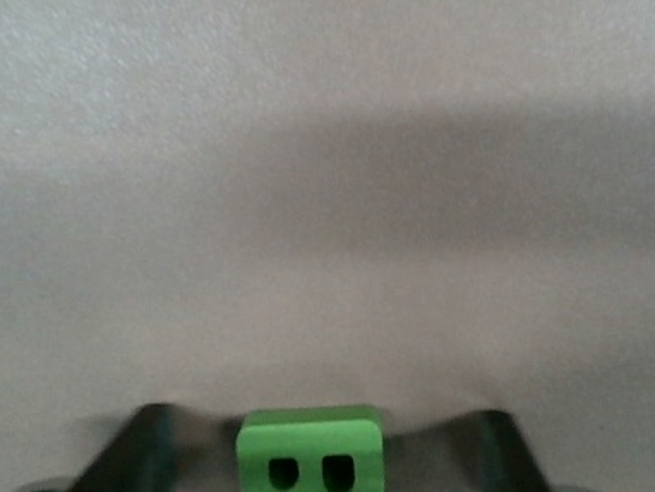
Robot, how far are your fingertips from the small green letter @ 311,460?
Answer:
Roughly 2.6 centimetres.
